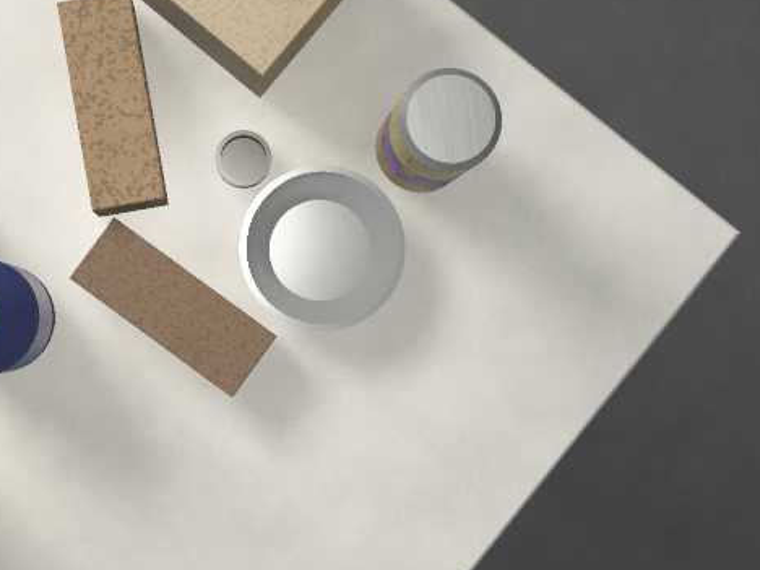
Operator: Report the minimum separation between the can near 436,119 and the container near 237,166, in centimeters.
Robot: 6.1
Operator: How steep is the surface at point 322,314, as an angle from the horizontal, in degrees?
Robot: 61
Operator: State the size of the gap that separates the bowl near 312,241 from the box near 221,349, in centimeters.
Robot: 0.8
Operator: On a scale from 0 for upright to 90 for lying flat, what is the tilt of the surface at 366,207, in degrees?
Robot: 32
